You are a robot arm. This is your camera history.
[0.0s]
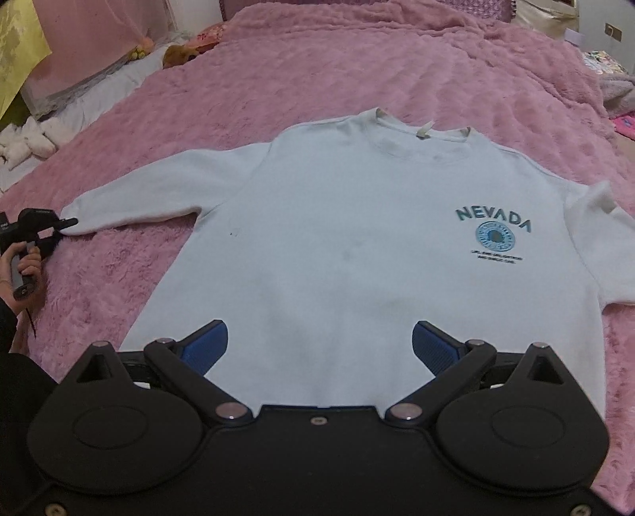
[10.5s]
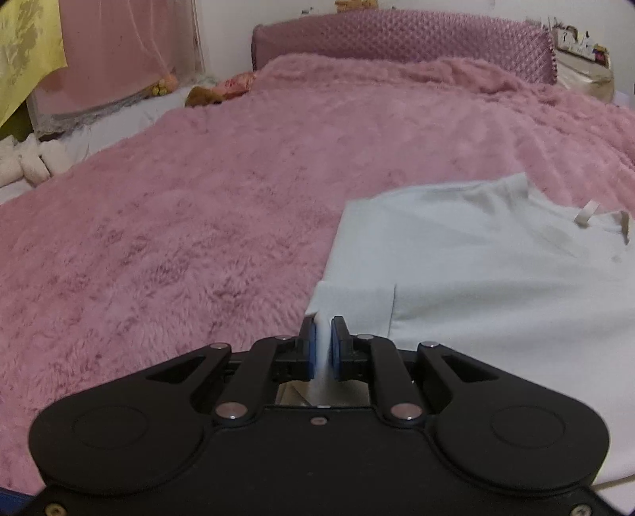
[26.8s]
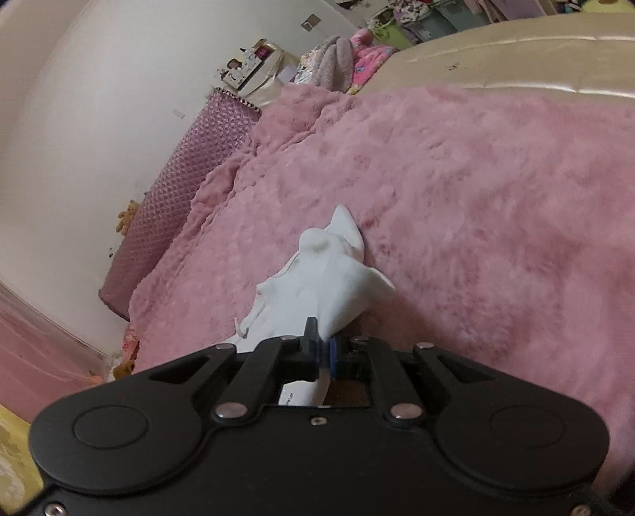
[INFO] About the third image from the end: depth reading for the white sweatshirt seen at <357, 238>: 31.1 centimeters
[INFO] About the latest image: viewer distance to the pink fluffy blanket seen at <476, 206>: 20.2 centimeters
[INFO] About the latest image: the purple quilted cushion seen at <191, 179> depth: 186.3 centimeters
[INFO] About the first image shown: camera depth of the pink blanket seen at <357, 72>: 63.7 centimeters
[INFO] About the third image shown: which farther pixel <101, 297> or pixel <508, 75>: Pixel <101, 297>
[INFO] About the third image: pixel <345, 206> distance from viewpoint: 38.9 centimeters
